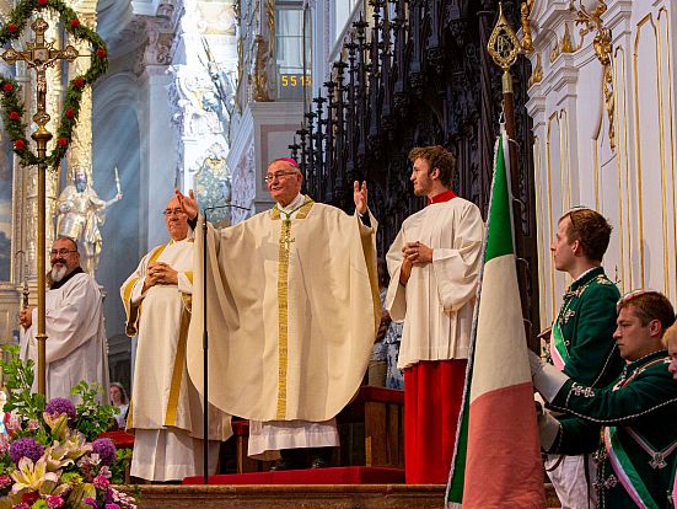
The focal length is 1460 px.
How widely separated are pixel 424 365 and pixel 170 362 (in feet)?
6.53

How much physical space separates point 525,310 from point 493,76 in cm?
537

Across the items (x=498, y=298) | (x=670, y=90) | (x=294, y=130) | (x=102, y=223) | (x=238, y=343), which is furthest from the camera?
(x=102, y=223)

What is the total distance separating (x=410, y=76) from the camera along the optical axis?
38.9ft

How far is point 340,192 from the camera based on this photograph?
15729 mm

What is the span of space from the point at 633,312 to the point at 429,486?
2520 millimetres

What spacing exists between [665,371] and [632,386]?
0.39 feet

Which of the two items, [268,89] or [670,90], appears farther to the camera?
[268,89]

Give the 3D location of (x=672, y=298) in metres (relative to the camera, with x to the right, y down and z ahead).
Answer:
(1.61, 0.21, 7.05)

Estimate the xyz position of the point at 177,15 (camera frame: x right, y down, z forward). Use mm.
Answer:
(-3553, -5275, 32334)

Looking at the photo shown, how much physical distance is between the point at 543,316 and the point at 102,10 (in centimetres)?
2741

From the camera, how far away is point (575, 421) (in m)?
5.02

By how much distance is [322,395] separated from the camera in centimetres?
867

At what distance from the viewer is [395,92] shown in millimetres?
12529

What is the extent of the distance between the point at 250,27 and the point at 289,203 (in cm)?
1484

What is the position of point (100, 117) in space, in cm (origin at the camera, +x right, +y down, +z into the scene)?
(-572, -329, 3514)

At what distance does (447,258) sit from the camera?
7840 millimetres

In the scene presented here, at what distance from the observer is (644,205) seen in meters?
7.57

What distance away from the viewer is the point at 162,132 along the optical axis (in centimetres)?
3317

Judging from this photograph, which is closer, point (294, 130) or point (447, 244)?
point (447, 244)

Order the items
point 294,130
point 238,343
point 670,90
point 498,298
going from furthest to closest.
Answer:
point 294,130
point 238,343
point 670,90
point 498,298

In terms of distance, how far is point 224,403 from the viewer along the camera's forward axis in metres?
8.69

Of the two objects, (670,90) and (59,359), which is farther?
(59,359)
